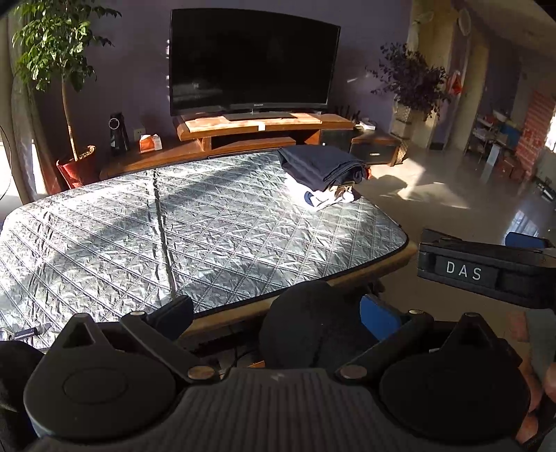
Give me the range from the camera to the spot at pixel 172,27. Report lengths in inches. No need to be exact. About 36 in.
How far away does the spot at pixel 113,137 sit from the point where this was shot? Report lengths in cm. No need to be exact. About 120 cm.
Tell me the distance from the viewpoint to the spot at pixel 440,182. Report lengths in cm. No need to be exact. About 210 cm.
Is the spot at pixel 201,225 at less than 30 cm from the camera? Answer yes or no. No.
